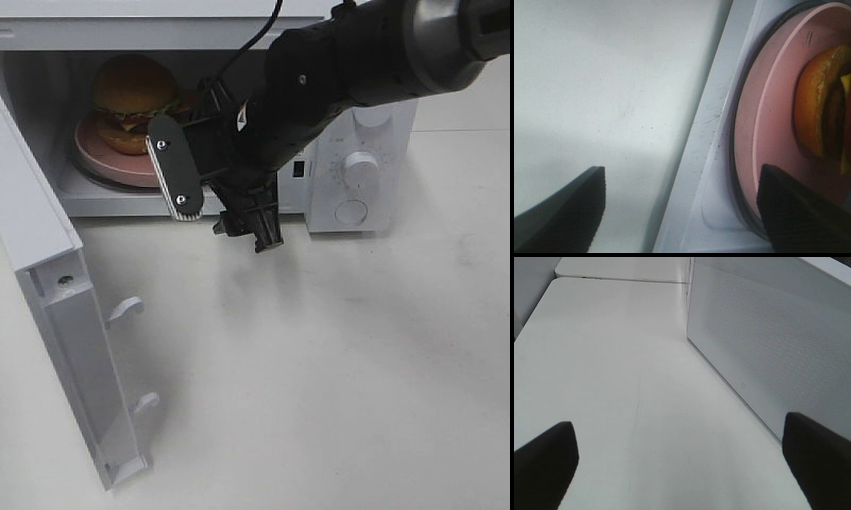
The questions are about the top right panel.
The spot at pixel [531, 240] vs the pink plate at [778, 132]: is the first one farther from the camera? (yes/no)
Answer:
no
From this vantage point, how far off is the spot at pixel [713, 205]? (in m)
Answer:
0.212 metres
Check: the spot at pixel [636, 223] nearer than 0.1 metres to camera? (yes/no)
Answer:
no
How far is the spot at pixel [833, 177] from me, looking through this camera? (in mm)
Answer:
283 millimetres
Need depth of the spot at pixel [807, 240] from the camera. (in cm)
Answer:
8.2 centimetres
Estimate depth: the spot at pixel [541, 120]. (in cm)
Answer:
17.2 centimetres
